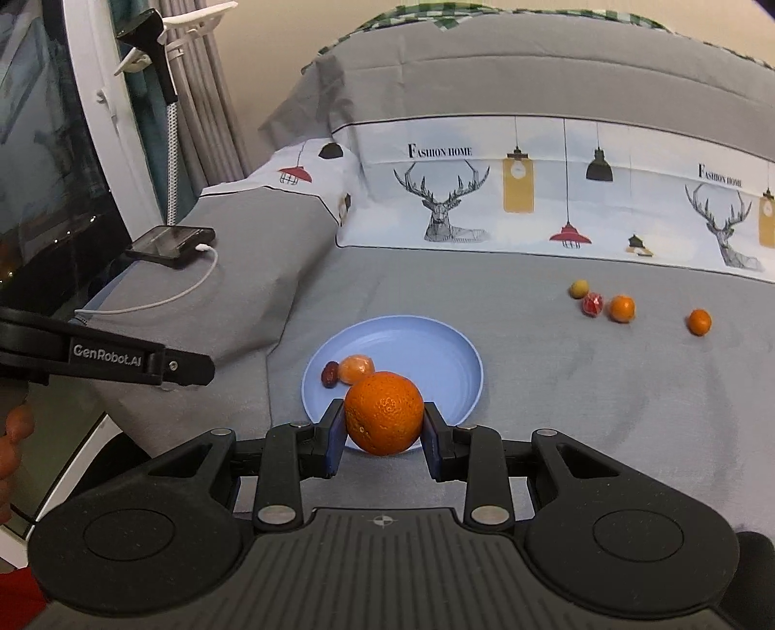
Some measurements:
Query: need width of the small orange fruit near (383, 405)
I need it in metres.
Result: around 0.028 m
